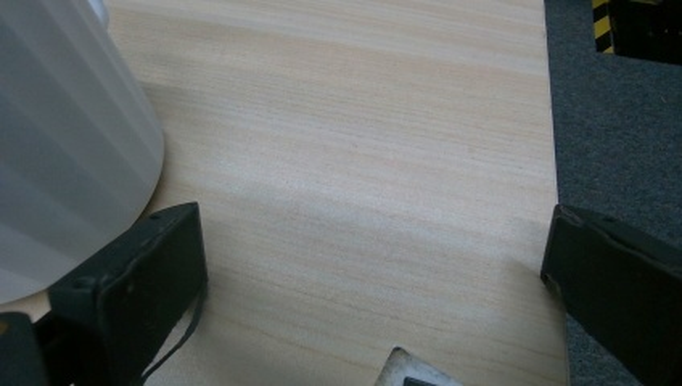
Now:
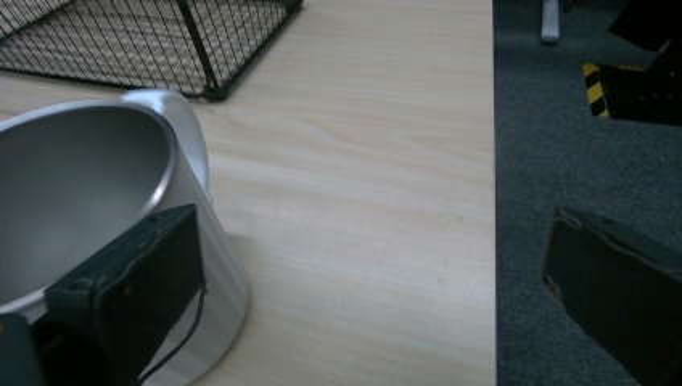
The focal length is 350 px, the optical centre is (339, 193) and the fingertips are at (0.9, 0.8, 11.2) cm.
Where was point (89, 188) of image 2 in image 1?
out of view
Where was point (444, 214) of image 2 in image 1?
[474, 67]
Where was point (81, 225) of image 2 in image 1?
out of view
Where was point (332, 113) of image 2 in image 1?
out of view
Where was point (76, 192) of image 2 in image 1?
out of view
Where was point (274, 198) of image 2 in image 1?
[220, 41]
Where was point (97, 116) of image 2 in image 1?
out of view
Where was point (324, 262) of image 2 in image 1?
[291, 122]
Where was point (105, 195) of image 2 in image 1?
out of view
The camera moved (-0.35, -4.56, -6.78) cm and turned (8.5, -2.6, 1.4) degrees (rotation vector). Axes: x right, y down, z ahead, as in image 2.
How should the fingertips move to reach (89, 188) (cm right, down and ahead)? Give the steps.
Match in image 1: out of view, so can't triangulate
Depth by eye ≈ 15.0 cm
Right of the camera = (x - centre x) × depth / focal length = (89 - 339) × 15.0 / 350 = -10.7 cm
Down from the camera = (y - centre y) × depth / focal length = (188 - 193) × 15.0 / 350 = -0.2 cm
Offset = (right, down, depth) - fingertips = (-10.7, -0.2, 15.0) - (0.9, 0.8, 11.2) = (-11.6, -1.0, 3.8) cm
Between the fingers? no
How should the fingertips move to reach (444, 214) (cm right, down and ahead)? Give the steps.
Match in image 1: (474, 67)
Lens distortion: small
Without the rotation = (474, 67) rotated by (-8.5, 2.6, -1.4) degrees = (484, 118)
Disparity in y = 118 - 214 = -96 px
Pixels from centre = 118 - 193 = -75 px
Depth = (focal length × move down - pixels from centre × move ahead) / disparity = (350 × (-4.56) - (-75) × (-6.78)) / (-96) = (-1596 - 508.5) / (-96) = -2104.5 / (-96) = 21.9 cm
Right of the camera = (x - centre x) × depth / focal length = (444 - 339) × 21.9 / 350 = 6.6 cm
Down from the camera = (y - centre y) × depth / focal length = (214 - 193) × 21.9 / 350 = 1.3 cm
Offset = (right, down, depth) - fingertips = (6.6, 1.3, 21.9) - (0.9, 0.8, 11.2) = (5.7, 0.5, 10.7) cm
Between the fingers? no
